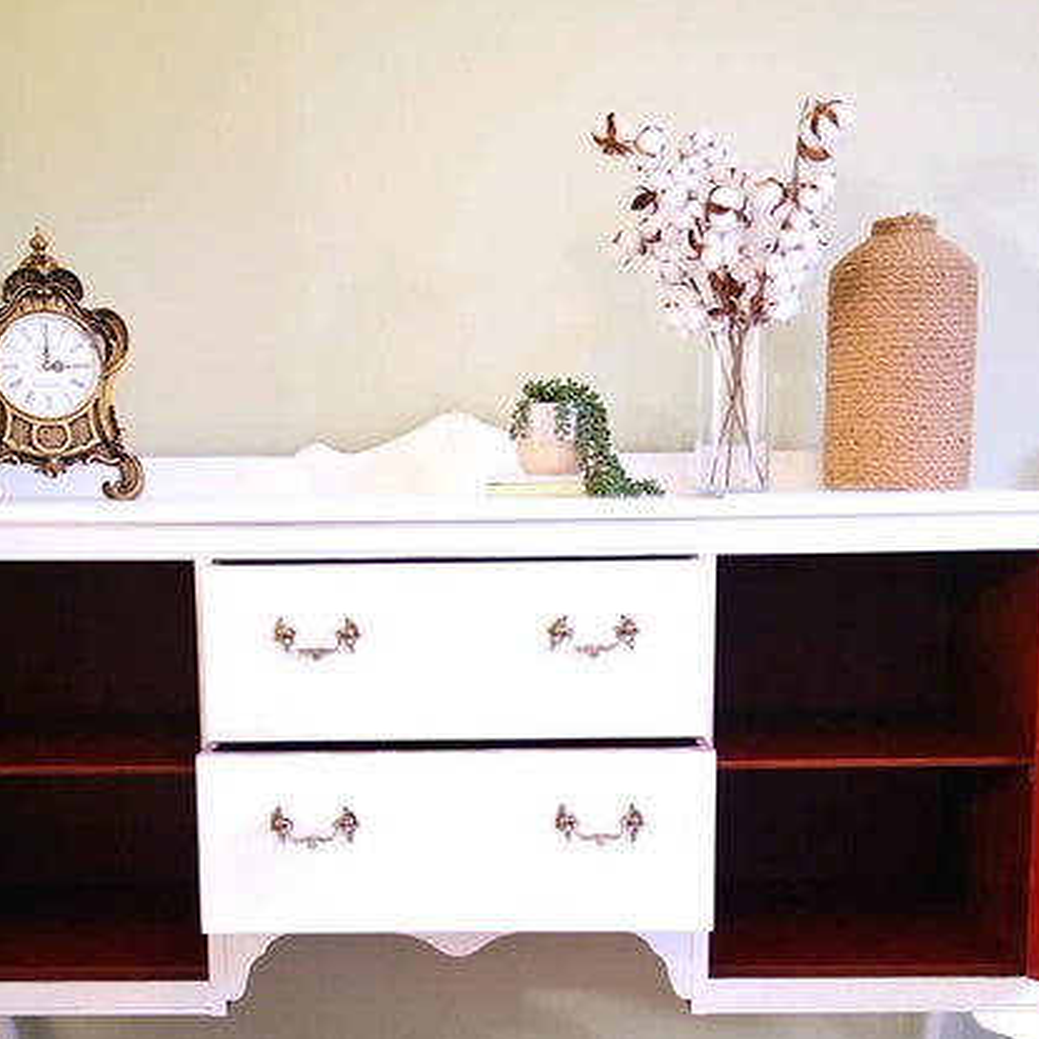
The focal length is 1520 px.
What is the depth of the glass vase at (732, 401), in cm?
190.3
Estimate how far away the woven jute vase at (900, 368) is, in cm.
191.9
